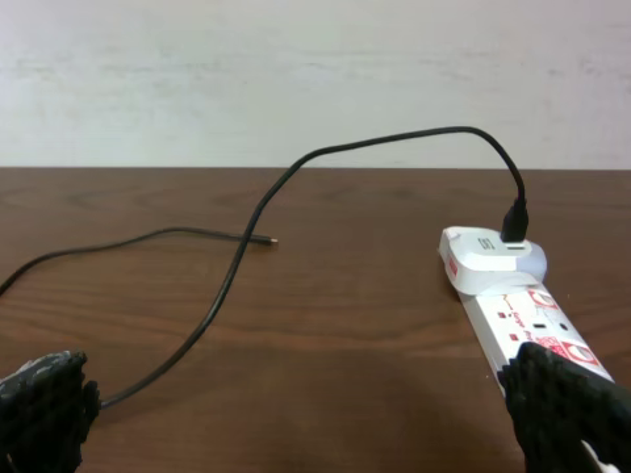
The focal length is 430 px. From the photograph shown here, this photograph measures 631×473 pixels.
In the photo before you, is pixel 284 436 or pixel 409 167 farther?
pixel 409 167

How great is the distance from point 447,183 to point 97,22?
487 millimetres

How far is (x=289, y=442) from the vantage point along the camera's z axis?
25.6 cm

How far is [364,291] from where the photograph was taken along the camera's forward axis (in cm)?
37.6

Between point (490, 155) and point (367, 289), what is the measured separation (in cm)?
34.0

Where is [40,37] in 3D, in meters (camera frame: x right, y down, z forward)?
(-0.354, -0.256, 0.519)

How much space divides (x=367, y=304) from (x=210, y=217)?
22.0 cm

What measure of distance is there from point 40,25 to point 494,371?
630mm

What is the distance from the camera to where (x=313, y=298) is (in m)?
0.366

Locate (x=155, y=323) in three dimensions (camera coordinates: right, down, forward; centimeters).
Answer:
(-13.0, 7.1, 33.9)

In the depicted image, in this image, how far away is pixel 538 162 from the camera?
609mm

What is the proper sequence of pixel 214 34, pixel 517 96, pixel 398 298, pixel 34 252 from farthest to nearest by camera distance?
pixel 517 96 → pixel 214 34 → pixel 34 252 → pixel 398 298

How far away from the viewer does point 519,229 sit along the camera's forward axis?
34.9 cm

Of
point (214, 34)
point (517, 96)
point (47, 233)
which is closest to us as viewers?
point (47, 233)

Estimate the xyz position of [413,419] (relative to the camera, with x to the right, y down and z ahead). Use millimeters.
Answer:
(61, 114, 271)

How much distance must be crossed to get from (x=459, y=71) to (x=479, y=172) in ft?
0.440

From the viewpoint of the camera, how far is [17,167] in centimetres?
61.2

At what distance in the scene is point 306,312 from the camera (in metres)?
0.353

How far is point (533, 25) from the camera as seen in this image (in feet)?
1.706

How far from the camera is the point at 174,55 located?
53.3cm

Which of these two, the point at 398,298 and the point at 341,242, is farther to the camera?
the point at 341,242

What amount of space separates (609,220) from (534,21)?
24.7 centimetres

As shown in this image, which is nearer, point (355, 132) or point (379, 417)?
point (379, 417)
